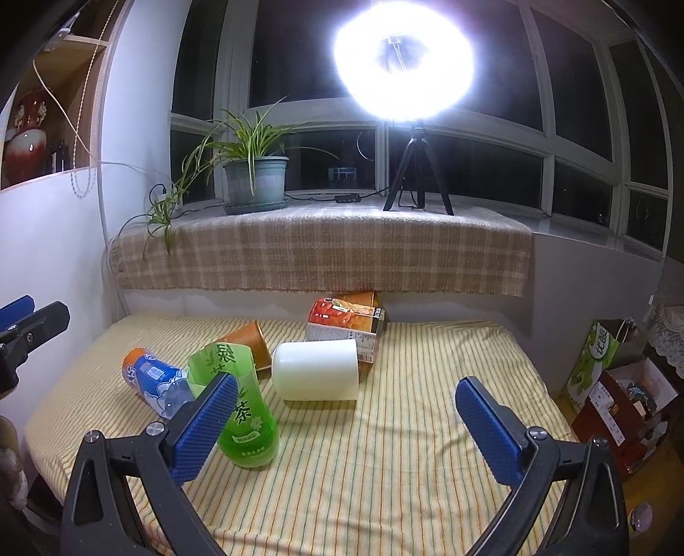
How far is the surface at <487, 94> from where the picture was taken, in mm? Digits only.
861

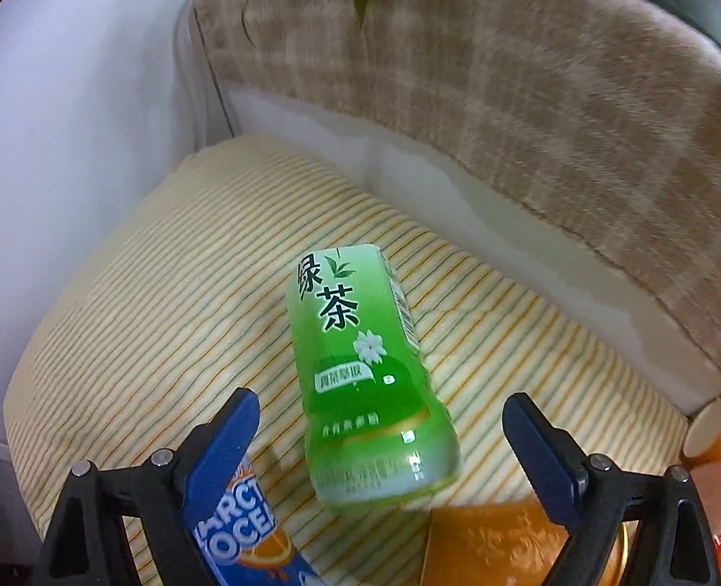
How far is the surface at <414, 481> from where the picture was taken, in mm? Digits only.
97

